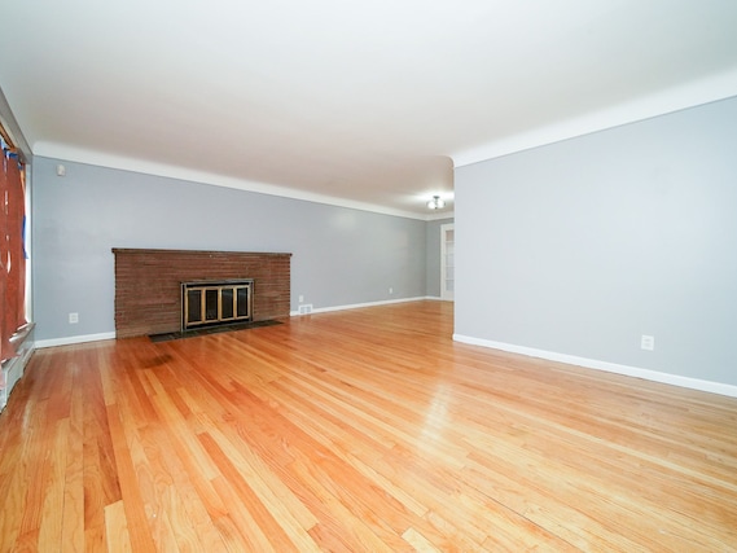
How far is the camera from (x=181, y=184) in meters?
4.46

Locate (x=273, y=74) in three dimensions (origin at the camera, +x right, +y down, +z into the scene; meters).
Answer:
(-0.66, -1.42, 2.22)

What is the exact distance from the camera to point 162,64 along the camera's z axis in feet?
6.94

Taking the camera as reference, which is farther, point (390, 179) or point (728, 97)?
point (390, 179)

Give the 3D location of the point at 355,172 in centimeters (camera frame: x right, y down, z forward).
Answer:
(-18, -150, 455)

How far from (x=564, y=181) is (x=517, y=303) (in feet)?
4.19

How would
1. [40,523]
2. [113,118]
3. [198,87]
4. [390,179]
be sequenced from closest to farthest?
[40,523]
[198,87]
[113,118]
[390,179]

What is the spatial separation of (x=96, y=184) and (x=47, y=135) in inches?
25.3

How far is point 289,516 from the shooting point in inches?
46.6

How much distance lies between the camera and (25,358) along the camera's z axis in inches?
114

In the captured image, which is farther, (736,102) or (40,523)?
(736,102)

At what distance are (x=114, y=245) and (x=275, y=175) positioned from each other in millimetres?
2224

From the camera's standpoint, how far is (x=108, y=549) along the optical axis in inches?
40.7

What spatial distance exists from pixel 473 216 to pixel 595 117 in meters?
1.40

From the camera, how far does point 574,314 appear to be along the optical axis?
2948 millimetres

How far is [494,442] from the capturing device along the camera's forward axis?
1.67 meters

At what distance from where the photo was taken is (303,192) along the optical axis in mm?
5703

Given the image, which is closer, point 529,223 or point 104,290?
point 529,223

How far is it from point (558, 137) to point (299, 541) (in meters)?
3.60

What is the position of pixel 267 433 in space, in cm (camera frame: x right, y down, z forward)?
(-56, 87, 176)

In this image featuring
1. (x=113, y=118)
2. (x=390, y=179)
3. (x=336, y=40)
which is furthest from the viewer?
(x=390, y=179)

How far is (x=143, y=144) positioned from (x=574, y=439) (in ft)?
15.4

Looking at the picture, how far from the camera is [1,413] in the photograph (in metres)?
1.99
